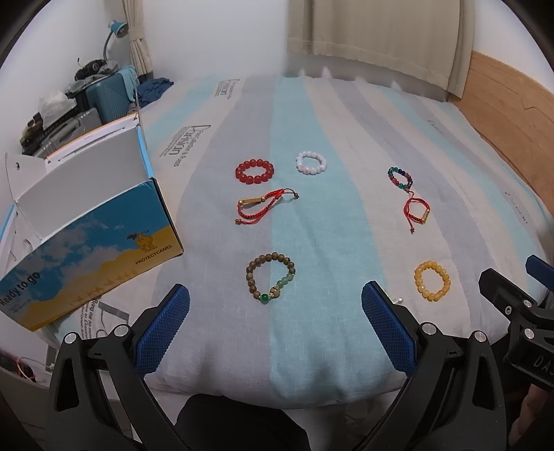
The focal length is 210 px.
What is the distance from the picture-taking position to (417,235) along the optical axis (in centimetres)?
28.8

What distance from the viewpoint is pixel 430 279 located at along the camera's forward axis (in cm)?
23.8

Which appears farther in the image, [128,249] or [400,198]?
[400,198]

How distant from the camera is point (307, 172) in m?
0.381

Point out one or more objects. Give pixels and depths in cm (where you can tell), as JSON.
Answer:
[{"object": "wooden headboard", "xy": [512, 115]}, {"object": "red bead bracelet", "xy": [254, 170]}, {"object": "open blue-and-yellow cardboard box", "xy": [103, 239], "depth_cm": 17.5}, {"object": "striped bed sheet", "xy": [311, 243], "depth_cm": 28.2}, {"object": "brown-and-green bead bracelet", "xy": [271, 277]}]

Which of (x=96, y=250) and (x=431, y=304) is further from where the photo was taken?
(x=431, y=304)

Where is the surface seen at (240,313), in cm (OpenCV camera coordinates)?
(-3.8, 9.4, 21.8)

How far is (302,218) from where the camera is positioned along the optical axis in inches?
12.20

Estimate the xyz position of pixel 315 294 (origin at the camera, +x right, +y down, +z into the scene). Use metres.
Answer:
(0.047, 0.076, 0.234)

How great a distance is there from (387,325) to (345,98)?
995 millimetres

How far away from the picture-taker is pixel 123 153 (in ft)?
1.025

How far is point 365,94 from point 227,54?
0.804 meters

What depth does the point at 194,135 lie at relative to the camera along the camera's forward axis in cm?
53.1

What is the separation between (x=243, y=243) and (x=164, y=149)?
391 mm

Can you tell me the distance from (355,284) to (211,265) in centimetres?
18.1

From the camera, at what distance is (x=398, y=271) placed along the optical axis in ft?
0.818

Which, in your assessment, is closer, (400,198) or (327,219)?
(327,219)

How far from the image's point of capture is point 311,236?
28.9 centimetres
